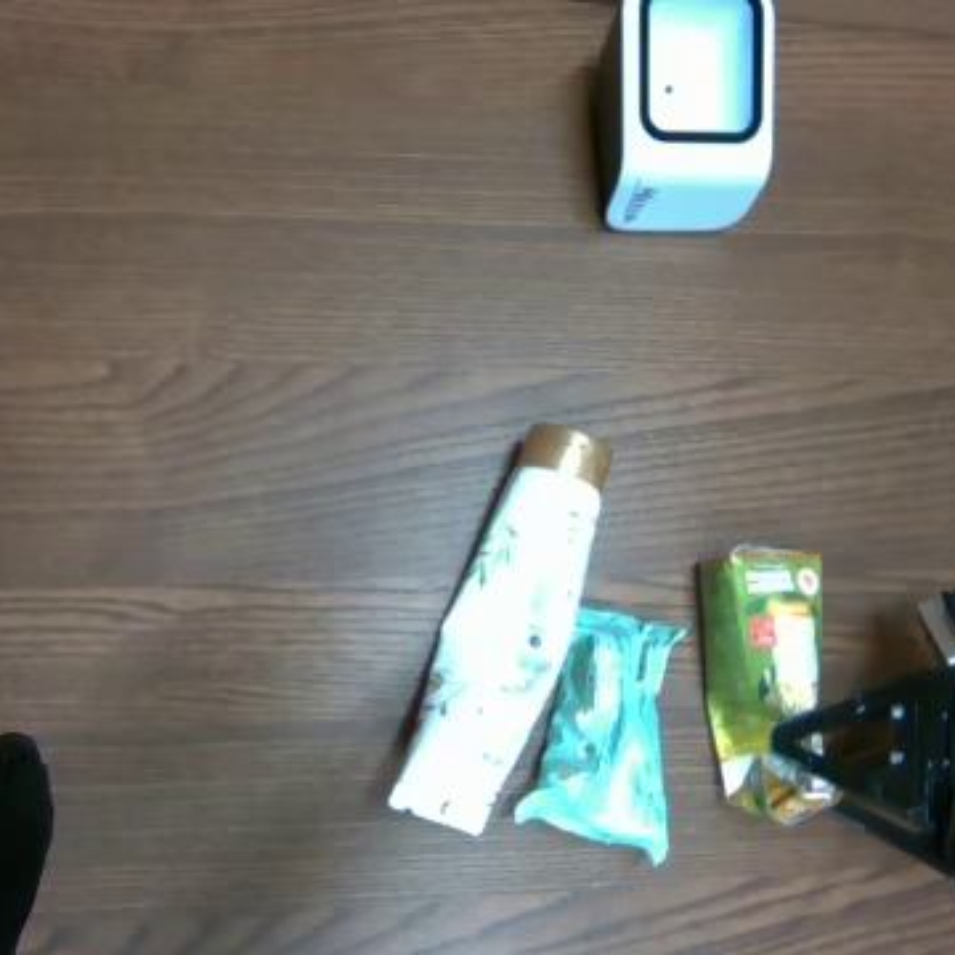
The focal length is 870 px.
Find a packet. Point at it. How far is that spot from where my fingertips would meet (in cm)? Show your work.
Where the fingertips would meet: at (479, 784), depth ~ 9.5 cm
Packet: at (598, 797), depth ~ 42.5 cm
Forward = object depth - fingertip depth = 42.5 - 9.5 = 33.0 cm
Right of the fingertips ~ 5.5 cm
Down from the fingertips ~ 12.3 cm
Total distance = sqrt(forward**2 + right**2 + down**2) = sqrt(33.0**2 + 5.5**2 + 12.3**2) = 35.6 cm
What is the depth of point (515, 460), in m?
0.490
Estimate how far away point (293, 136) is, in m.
0.509
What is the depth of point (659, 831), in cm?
43.1
